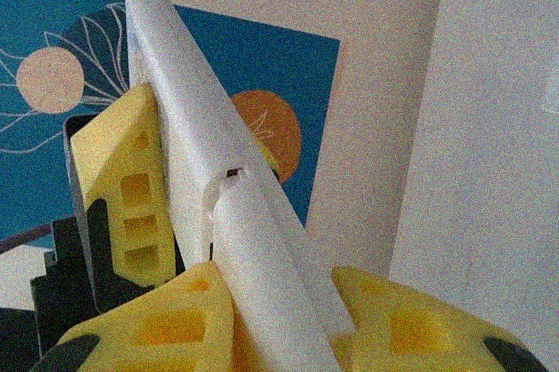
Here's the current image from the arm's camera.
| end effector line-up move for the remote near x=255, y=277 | 1 cm to the left, 2 cm up. |
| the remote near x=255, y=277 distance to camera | 7 cm. |
